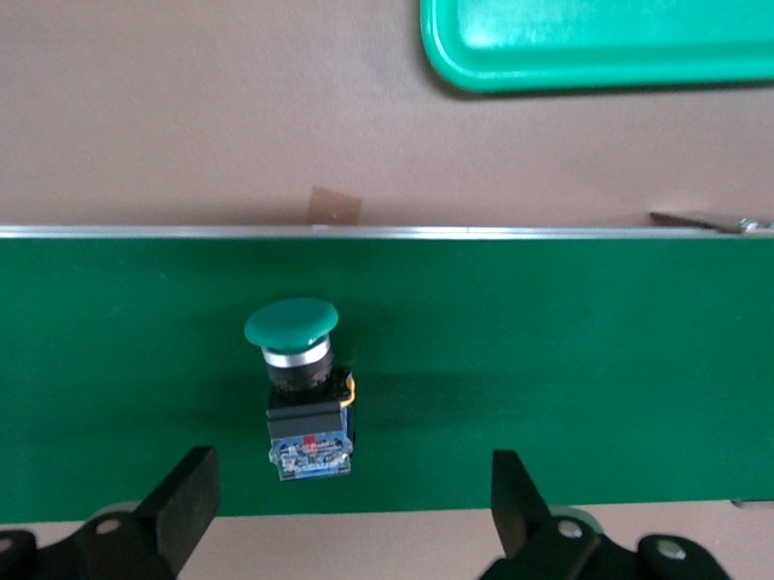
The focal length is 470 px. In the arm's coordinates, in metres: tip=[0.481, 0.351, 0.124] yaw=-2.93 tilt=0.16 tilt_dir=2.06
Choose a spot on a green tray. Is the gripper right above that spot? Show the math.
Green tray: pixel (487, 45)
Spot straight below the gripper: (360, 382)
Gap right in the image ≈ 0.071 m
Gap up in the image ≈ 0.160 m
Image right, in the arm's axes = (cos(yaw), sin(yaw)) = (cos(-2.93), sin(-2.93)) = (-0.978, -0.210)
Image up, in the arm's axes = (-sin(yaw), cos(yaw)) = (0.210, -0.978)
Move = gap right × image right + gap up × image up = 0.071 × (-0.978, -0.210) + 0.160 × (0.210, -0.978) = (-0.036, -0.171) m
New position = tip + move = (0.481, 0.351) + (-0.036, -0.171) = (0.445, 0.180) m
Distance to move = √((-0.036)² + (-0.171)²) = 0.175 m
Lined up (within 0.02 m)? 0.175 ≥ 0.02, so no
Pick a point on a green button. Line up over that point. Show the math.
Green button: pixel (288, 326)
Spot straight below the gripper: (360, 382)
Gap right in the image ≈ -0.028 m
Gap up in the image ≈ 0.037 m
Image right, in the arm's axes = (cos(yaw), sin(yaw)) = (cos(-2.93), sin(-2.93)) = (-0.978, -0.210)
Image up, in the arm's axes = (-sin(yaw), cos(yaw)) = (0.210, -0.978)
Move = gap right × image right + gap up × image up = -0.028 × (-0.978, -0.210) + 0.037 × (0.210, -0.978) = (0.035, -0.030) m
New position = tip + move = (0.481, 0.351) + (0.035, -0.030) = (0.516, 0.321) m
Distance to move = √(0.035² + (-0.030)²) = 0.046 m
Lined up to begin with (within 0.02 m)? 0.046 ≥ 0.02, so no
